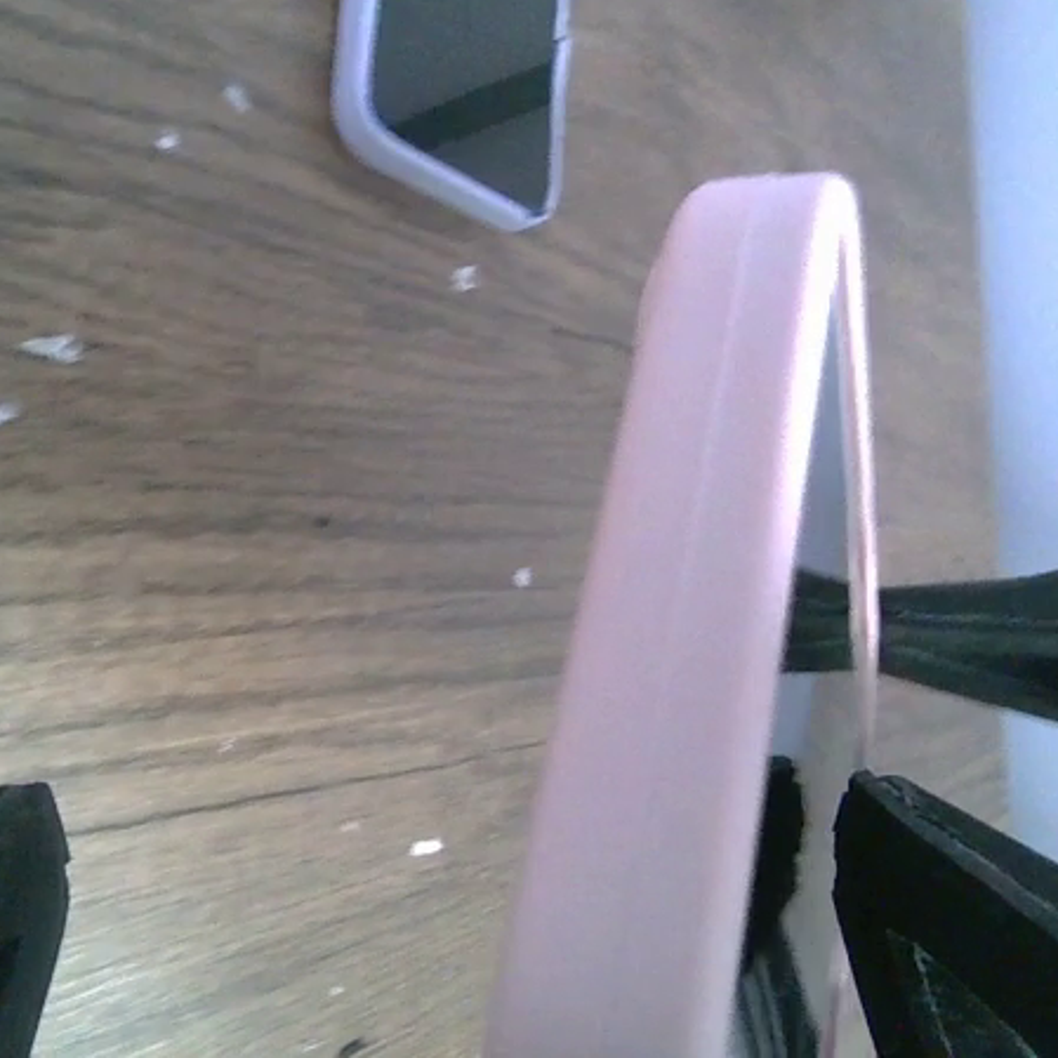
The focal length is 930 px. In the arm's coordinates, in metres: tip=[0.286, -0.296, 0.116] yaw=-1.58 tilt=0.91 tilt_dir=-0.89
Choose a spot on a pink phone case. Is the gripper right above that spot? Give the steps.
Pink phone case: at (625, 941)
Going straight down, the gripper lands at: (44, 730)
Gap right in the picture ≈ -0.021 m (as if seen from straight overhead; perspective puts the point's pixel right of the landing spot)
Gap up in the picture ≈ 0.005 m (as if seen from straight overhead; perspective puts the point's pixel below the landing spot)
Picture right, in the arm's axes = (cos(yaw), sin(yaw)) = (cos(-1.58), sin(-1.58)) = (-0.009, -1.000)
Picture up, in the arm's axes = (-sin(yaw), cos(yaw)) = (1.000, -0.009)
Move = gap right · picture right + gap up · picture up = -0.021 · (-0.009, -1.000) + 0.005 · (1.000, -0.009) = (0.005, 0.021) m
Target = tip + move = (0.286, -0.296) + (0.005, 0.021) = (0.291, -0.275) m
Distance to move = √(0.005² + 0.021²) = 0.022 m
Lined up (within 0.02 m)? 0.022 ≥ 0.02, so no
